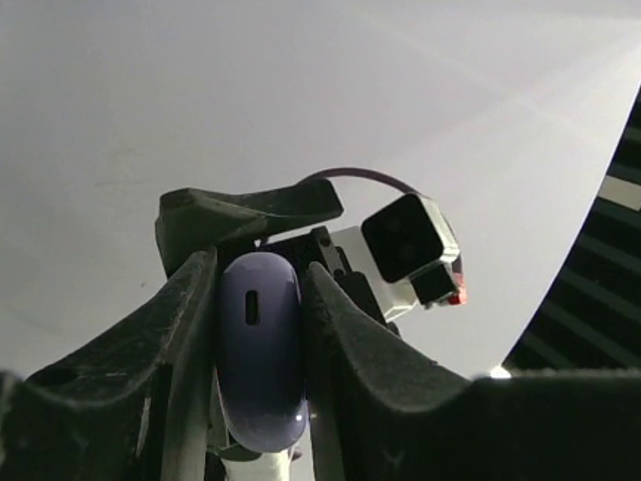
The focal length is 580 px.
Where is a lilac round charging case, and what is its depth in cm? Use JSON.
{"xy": [260, 359], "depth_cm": 12.6}
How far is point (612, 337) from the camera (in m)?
2.052
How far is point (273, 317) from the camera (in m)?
0.129
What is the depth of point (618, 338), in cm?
203.3
